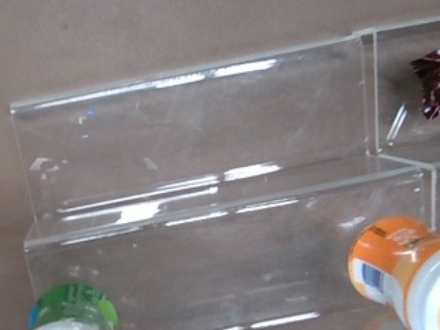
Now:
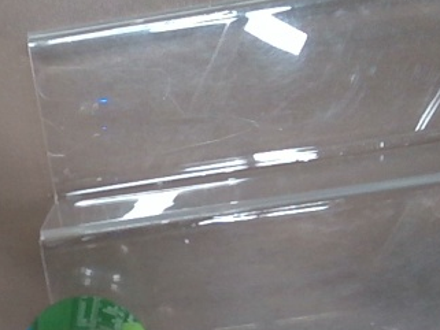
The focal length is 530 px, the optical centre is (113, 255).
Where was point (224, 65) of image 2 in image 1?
[150, 118]
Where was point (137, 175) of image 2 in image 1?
[93, 199]
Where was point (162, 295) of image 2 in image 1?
[117, 284]
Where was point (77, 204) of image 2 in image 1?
[50, 222]
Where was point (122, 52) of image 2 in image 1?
[78, 112]
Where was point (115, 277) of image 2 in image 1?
[82, 272]
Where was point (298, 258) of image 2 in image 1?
[213, 252]
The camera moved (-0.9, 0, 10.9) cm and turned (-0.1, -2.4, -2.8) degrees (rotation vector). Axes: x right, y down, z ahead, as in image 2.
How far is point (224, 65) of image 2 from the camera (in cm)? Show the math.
Same point in image 1: (150, 118)
Lens distortion: small
With the camera's turn undone = (150, 118) rotated by (0.1, 2.4, 2.8) degrees = (179, 119)
Disparity in y = 119 - 65 = 54 px
Pixels from centre = 119 - 255 = -136 px
Depth = (focal length * move down - pixels from centre * move ahead) / disparity = (530 * 0 - (-136) * 10.9) / 54 = (0 - (-1482.4)) / 54 = 1482.4 / 54 = 27.5 cm
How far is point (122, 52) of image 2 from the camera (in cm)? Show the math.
Same point in image 1: (78, 112)
Lens distortion: small
With the camera's turn undone = (78, 112) rotated by (0.1, 2.4, 2.8) degrees = (107, 110)
Disparity in y = 110 - 52 = 58 px
Pixels from centre = 110 - 255 = -145 px
Depth = (focal length * move down - pixels from centre * move ahead) / disparity = (530 * 0 - (-145) * 10.9) / 58 = (0 - (-1580.5)) / 58 = 1580.5 / 58 = 27.2 cm
